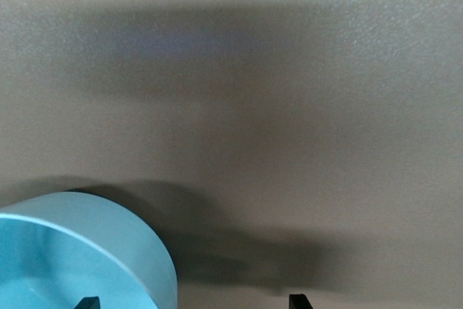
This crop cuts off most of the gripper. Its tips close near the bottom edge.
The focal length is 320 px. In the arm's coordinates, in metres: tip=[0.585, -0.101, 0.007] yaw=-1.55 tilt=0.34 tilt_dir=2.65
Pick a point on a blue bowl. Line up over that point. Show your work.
Blue bowl: pixel (26, 259)
Going straight down, the gripper lands at: (199, 287)
Error right in the image ~ -0.101 m
Error up in the image ~ 0.009 m
Image right, in the arm's axes = (cos(yaw), sin(yaw)) = (cos(-1.55), sin(-1.55)) = (0.021, -1.000)
Image up, in the arm's axes = (-sin(yaw), cos(yaw)) = (1.000, 0.021)
Move = error right * image right + error up * image up = -0.101 * (0.021, -1.000) + 0.009 * (1.000, 0.021) = (0.007, 0.101) m
New position = tip + move = (0.585, -0.101) + (0.007, 0.101) = (0.592, 0.000) m
Distance to move = sqrt(0.007**2 + 0.101**2) = 0.101 m
Lined up to begin with (within 0.02 m)? 0.101 >= 0.02, so no
